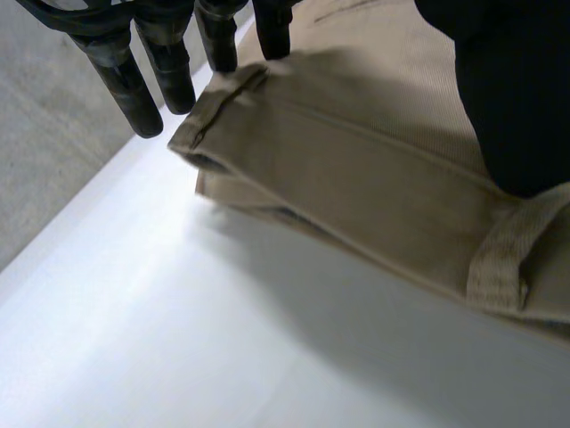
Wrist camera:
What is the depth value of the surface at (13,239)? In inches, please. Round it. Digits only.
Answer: 20
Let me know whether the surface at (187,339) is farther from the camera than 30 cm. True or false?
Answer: False.
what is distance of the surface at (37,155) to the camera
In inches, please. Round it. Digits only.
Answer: 20
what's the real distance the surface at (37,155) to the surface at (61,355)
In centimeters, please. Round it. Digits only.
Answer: 41
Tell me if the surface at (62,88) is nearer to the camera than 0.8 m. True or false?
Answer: True.
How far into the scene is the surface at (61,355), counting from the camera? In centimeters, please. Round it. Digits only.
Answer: 22
